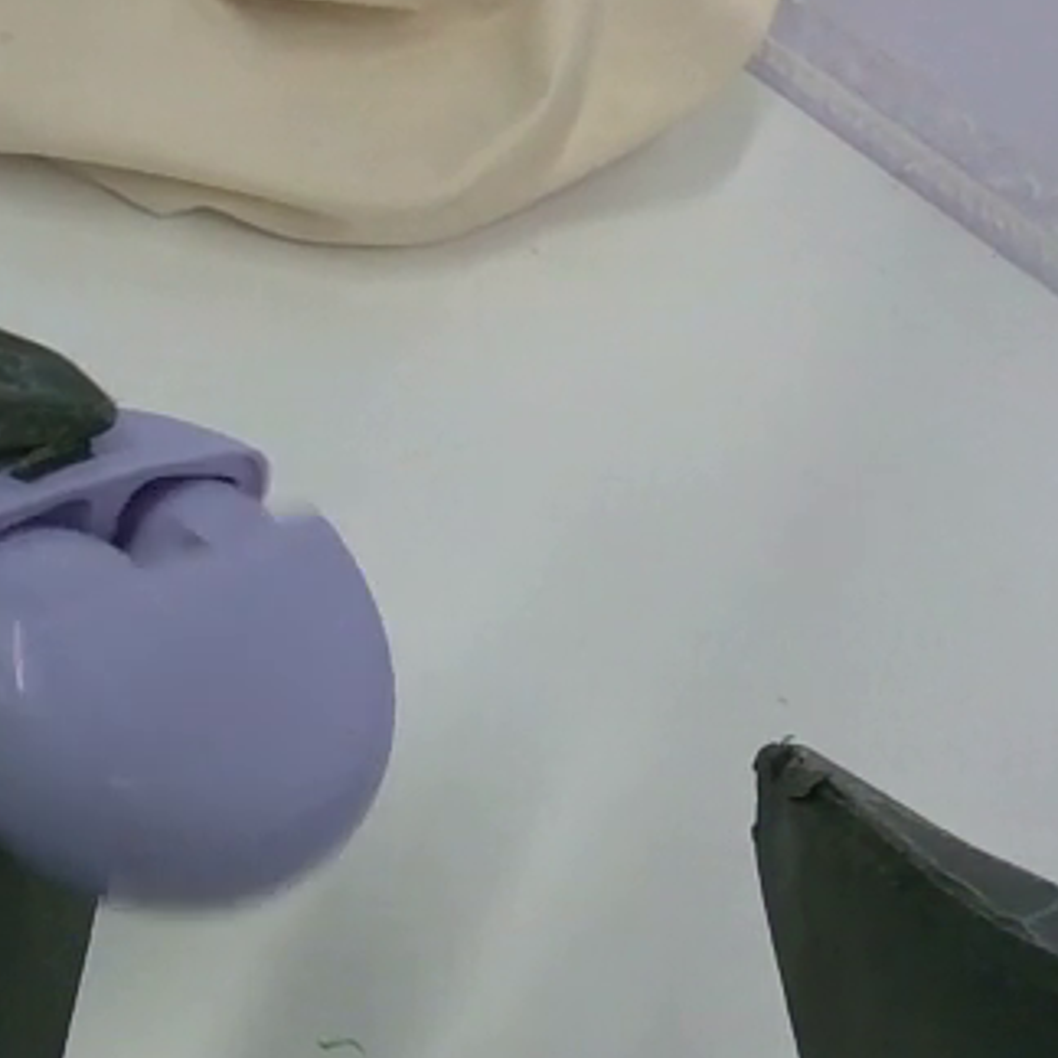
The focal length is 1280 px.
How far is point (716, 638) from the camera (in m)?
0.351
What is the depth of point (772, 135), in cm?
46.9
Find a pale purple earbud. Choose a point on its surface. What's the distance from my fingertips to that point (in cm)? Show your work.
Where the fingertips would meet: at (427, 769), depth: about 14.9 cm
Pale purple earbud: at (142, 661), depth: about 10.6 cm
Ahead = object depth - fingertip depth = 10.6 - 14.9 = -4.3 cm
Right of the fingertips: about -2.3 cm
Down from the fingertips: about -1.4 cm
Distance = sqrt(ahead^2 + right^2 + down^2) = sqrt((-4.3)^2 + (-2.3)^2 + (-1.4)^2) = 5.1 cm
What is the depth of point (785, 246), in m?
0.441
